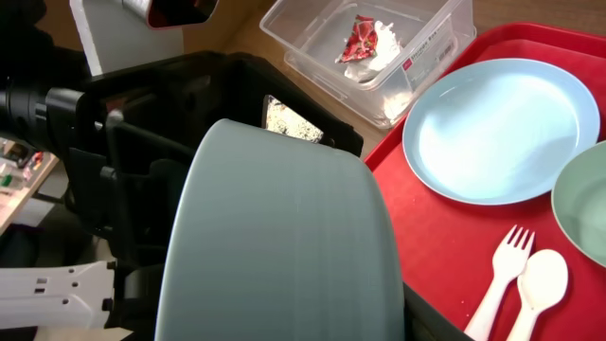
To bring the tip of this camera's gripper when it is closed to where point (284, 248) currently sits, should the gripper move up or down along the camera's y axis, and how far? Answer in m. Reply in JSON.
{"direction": "up", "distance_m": 0.018}

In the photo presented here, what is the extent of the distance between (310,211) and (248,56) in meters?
0.127

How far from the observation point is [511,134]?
34.1 centimetres

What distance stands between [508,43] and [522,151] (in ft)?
0.511

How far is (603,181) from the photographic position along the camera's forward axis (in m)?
0.279

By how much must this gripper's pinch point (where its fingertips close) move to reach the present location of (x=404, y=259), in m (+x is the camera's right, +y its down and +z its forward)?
(0.121, 0.068, 0.258)

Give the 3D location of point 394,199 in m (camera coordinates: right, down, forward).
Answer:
(0.119, 0.038, 0.387)

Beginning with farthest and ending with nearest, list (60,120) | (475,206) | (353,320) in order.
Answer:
(475,206) → (60,120) → (353,320)

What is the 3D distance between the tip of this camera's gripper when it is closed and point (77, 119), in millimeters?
90

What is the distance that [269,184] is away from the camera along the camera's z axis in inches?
2.81

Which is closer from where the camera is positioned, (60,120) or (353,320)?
(353,320)

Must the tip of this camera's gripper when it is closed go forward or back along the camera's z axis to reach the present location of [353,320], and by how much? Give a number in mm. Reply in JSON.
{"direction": "back", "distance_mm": 33}

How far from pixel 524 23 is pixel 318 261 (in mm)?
455

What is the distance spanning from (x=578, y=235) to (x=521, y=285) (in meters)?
0.066

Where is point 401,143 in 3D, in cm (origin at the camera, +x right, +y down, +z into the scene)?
(13.8, -3.5, 41.5)

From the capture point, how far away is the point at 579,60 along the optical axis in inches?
13.22

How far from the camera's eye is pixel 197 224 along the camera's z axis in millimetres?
61

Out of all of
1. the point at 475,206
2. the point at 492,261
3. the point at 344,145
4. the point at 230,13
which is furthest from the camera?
the point at 230,13

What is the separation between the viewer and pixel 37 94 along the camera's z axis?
135mm

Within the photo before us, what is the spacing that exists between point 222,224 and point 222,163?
1.6 cm

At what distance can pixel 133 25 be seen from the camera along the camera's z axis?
12.9 cm

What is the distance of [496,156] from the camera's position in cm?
34.1

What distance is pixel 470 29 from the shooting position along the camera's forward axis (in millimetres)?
396

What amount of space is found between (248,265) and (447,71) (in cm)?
43.0

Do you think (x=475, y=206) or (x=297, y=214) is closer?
(x=297, y=214)

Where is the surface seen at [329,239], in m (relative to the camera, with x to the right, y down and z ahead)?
(0.007, 0.015, 0.068)

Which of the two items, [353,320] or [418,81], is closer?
[353,320]
